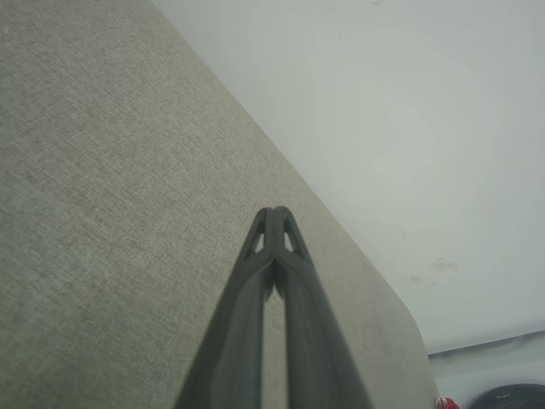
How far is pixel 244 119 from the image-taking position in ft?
1.291

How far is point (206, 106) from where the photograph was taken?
328 mm

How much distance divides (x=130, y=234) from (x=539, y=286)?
1.131m

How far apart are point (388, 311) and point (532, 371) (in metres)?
0.873

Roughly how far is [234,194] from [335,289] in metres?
0.184

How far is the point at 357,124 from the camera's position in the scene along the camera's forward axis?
59.4 centimetres

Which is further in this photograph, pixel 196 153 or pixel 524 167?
pixel 524 167

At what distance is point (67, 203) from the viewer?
16.2cm

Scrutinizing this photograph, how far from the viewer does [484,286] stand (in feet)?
2.737

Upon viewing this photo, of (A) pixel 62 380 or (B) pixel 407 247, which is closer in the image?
(A) pixel 62 380

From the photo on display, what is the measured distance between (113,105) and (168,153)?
5.4cm

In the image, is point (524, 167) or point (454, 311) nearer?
point (524, 167)

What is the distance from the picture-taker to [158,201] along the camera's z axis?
212 mm

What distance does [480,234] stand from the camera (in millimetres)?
722

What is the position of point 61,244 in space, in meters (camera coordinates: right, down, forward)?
(-0.113, 0.021, 0.152)

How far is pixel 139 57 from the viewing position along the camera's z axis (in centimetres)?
27.3

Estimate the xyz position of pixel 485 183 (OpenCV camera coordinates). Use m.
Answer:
(0.506, -0.051, 0.633)

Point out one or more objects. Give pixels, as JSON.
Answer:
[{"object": "garment", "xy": [447, 403]}]
